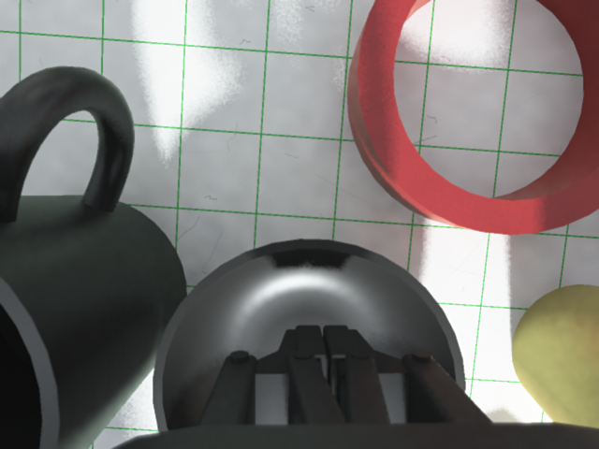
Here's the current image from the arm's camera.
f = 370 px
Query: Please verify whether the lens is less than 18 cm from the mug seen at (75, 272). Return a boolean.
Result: True
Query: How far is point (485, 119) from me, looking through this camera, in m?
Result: Roughly 0.135 m.
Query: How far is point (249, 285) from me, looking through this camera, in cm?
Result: Roughly 13.0 cm.
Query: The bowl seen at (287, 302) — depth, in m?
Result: Roughly 0.136 m.
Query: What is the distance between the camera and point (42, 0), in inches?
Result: Roughly 5.1 in.
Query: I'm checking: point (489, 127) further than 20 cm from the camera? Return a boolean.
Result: False
